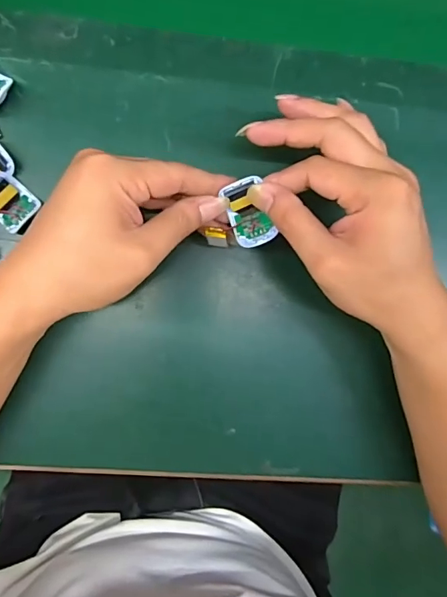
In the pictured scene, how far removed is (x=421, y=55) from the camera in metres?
0.811

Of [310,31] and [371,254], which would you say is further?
[310,31]

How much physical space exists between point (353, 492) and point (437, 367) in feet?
3.626

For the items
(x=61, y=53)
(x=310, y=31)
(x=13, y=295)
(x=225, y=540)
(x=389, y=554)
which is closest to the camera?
(x=13, y=295)

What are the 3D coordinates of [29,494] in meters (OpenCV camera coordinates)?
(-0.192, 0.188, 0.477)

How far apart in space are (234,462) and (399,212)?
0.735ft

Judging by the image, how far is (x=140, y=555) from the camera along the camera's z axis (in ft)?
1.296

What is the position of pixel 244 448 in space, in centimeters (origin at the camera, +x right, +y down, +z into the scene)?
(1.5, 11.0, 36.9)

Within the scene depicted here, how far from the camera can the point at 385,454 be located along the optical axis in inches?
14.16

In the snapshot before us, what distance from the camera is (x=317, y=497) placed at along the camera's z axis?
0.516 metres

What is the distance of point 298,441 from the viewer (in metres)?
0.368

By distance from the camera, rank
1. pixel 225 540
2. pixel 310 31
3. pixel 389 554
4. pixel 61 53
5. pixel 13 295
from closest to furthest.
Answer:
pixel 13 295, pixel 61 53, pixel 225 540, pixel 310 31, pixel 389 554

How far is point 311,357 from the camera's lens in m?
0.365

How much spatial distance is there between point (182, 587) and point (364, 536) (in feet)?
3.415

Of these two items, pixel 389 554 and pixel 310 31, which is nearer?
pixel 310 31

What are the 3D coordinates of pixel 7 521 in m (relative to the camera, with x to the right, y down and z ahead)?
(-0.217, 0.218, 0.487)

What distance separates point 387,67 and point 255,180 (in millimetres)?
177

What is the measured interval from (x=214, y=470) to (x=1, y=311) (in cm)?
20.4

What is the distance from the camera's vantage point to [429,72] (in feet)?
1.198

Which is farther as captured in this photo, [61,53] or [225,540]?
[225,540]

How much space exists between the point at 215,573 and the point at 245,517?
0.094m

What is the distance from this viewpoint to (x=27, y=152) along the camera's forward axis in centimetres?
33.1

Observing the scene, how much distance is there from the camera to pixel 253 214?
297 mm
